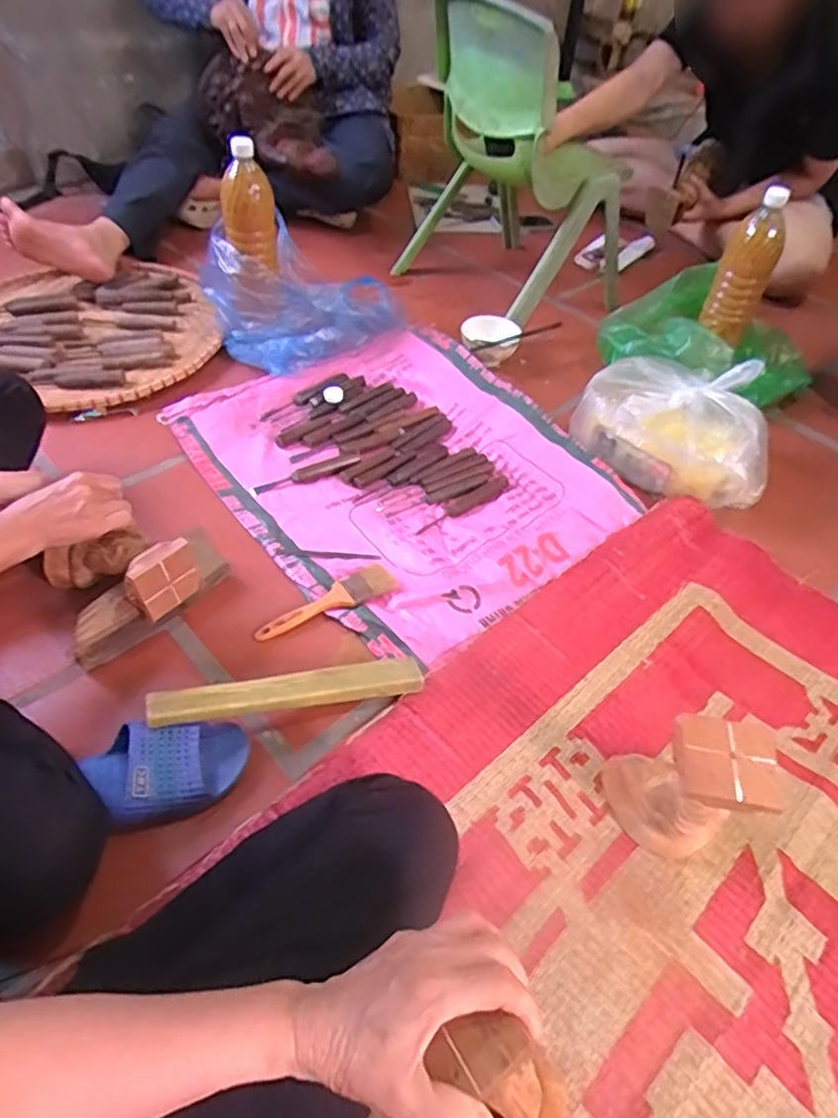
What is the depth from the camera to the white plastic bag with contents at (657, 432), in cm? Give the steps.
Edge pixels: (570, 432), (767, 432)
True span across the view ≈ 29.9 cm
Span in the image = 767 − 570 = 197 px
Focal length ≈ 660 px
Depth = focal length × true span ÷ span in the image = 660 × 29.9 ÷ 197 = 100.2 cm
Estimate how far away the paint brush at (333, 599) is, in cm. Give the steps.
Edge pixels: (254, 635), (393, 575)
True span across the view ≈ 18.7 cm
Span in the image = √((393 − 254)² + (635 − 575)²) = 151 px
Depth = focal length × true span ÷ span in the image = 660 × 18.7 ÷ 151 = 81.7 cm
